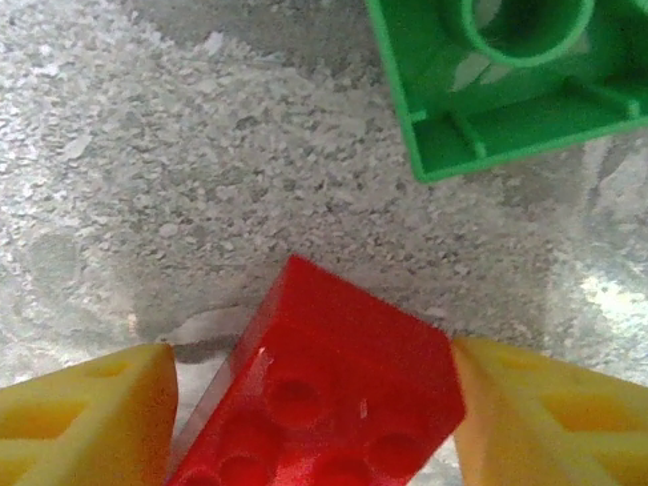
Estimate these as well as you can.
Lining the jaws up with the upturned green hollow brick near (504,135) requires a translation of two centimetres right and five centimetres up.
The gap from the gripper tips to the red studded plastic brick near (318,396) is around two centimetres.
